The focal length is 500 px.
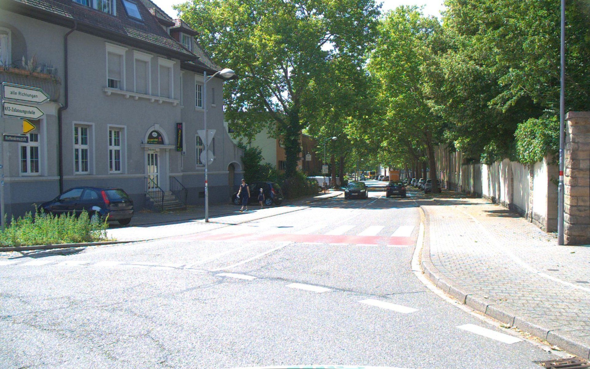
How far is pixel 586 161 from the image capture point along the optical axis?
1094 centimetres

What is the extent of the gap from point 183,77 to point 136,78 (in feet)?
18.7

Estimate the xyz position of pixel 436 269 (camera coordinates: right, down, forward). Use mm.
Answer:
(2200, 1351, 8011)

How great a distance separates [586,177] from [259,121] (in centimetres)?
3473

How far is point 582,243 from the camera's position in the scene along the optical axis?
10.9m

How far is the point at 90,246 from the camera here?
41.6 feet

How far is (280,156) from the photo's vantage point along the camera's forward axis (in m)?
47.4

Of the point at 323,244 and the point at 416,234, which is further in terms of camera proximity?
the point at 416,234

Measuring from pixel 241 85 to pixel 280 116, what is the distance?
481 cm

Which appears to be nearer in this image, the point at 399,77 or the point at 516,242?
the point at 516,242

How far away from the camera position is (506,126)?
841 inches

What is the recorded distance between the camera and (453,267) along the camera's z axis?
8.04 m

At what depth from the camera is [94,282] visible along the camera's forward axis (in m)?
8.01

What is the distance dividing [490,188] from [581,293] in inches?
1070

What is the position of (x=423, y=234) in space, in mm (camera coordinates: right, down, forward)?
(3490, 1436, 14010)

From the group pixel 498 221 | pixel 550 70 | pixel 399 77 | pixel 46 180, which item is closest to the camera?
pixel 550 70

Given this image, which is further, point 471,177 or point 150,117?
point 471,177

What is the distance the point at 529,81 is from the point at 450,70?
227 inches

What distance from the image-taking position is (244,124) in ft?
130

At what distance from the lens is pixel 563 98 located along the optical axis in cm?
1278

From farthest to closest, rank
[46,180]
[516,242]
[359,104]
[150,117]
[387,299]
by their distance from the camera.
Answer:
[359,104] > [150,117] > [46,180] > [516,242] > [387,299]

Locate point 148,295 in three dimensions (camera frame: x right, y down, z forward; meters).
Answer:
(-2.16, 1.55, 7.08)

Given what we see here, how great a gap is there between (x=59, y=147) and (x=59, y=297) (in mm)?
16467
